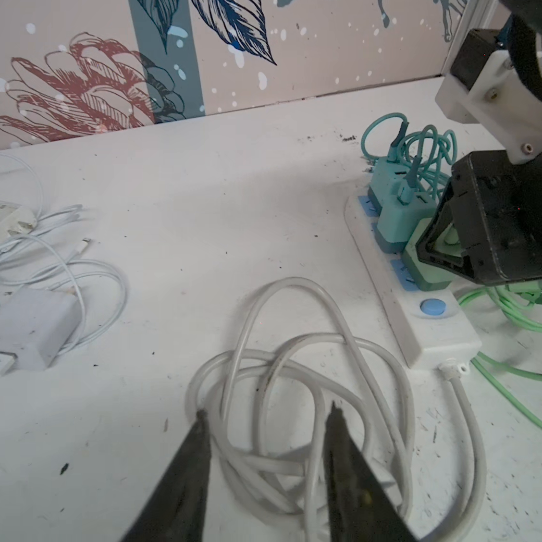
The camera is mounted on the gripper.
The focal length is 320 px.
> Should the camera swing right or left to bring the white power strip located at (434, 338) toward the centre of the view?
right
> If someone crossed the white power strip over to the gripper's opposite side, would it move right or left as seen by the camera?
left
